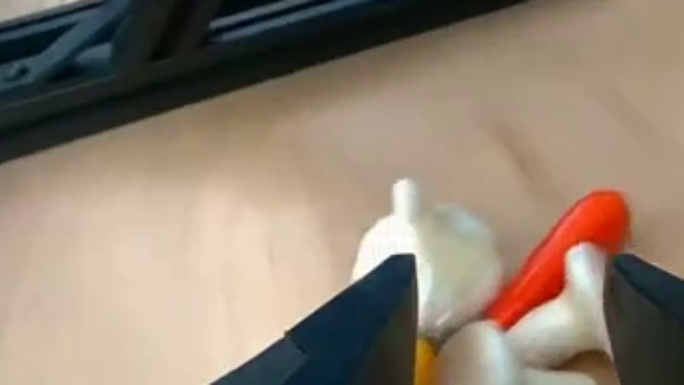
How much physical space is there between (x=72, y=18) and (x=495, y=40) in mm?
173

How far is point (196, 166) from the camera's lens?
22.4cm

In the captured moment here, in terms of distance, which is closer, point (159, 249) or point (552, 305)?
point (552, 305)

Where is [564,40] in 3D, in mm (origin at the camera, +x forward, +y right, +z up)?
(231, 84, 58)

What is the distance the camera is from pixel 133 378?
0.169 meters

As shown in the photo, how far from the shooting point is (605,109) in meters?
0.198

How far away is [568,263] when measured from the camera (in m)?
0.139

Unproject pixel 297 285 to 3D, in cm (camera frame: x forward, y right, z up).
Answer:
(17.7, -1.1, -2.5)

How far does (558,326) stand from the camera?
131mm

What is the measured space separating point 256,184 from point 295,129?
0.028 metres

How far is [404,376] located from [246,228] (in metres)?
0.115

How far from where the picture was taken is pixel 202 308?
17.9 cm

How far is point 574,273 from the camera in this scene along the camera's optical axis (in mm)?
134

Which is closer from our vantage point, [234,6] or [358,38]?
[358,38]

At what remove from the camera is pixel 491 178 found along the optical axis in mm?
188

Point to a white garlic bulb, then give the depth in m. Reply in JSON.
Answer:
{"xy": [437, 259], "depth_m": 0.143}

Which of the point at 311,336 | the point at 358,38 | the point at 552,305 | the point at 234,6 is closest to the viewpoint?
the point at 311,336

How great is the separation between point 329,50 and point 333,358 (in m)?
0.196
